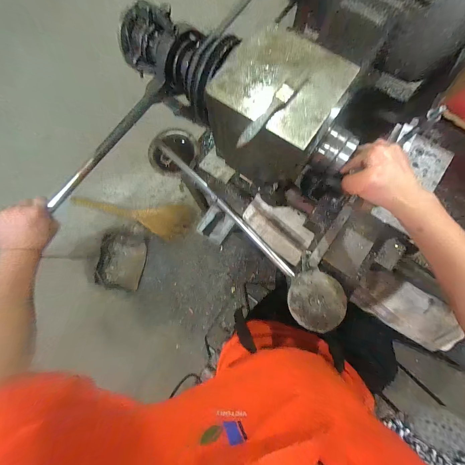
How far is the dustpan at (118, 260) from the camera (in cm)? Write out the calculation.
Endpoints: (126, 229), (113, 288)
True span: about 36.2 cm
Span in pixels = sqrt((126 - 113)^2 + (288 - 229)^2) = 60 px
Focal length: about 210 px
Depth = focal length * true span / span in pixels = 210 * 36.2 / 60 = 126.7 cm
